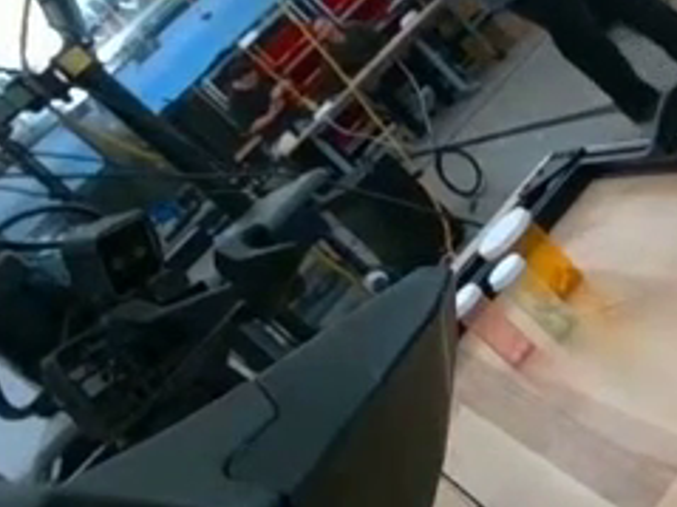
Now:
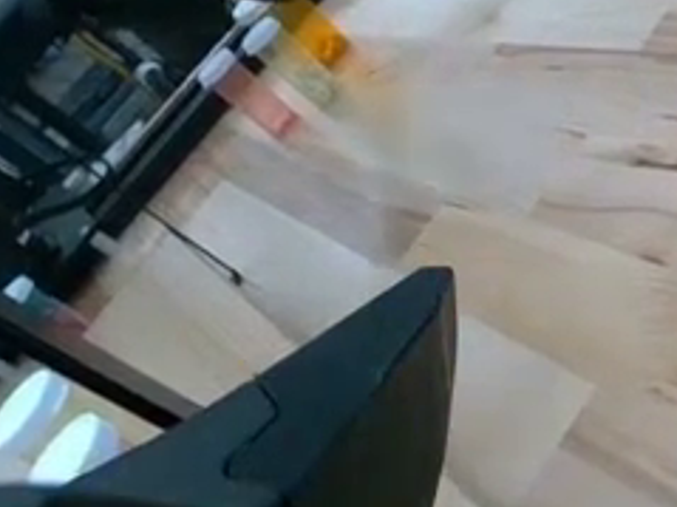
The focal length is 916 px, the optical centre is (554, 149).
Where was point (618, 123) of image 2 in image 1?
out of view
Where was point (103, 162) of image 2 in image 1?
hidden
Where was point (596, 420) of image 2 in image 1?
out of view
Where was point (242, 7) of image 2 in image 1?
[487, 242]
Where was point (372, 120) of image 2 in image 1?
[612, 357]
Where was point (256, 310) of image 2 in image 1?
out of view
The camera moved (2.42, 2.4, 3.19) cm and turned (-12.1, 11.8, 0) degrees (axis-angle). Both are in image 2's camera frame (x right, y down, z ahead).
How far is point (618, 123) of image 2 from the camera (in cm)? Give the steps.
Match in image 1: out of view, so can't triangulate
Depth by eye ≈ 36.4 cm
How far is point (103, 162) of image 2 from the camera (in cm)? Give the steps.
Match in image 1: hidden, so can't triangulate
Depth by eye ≈ 75.6 cm
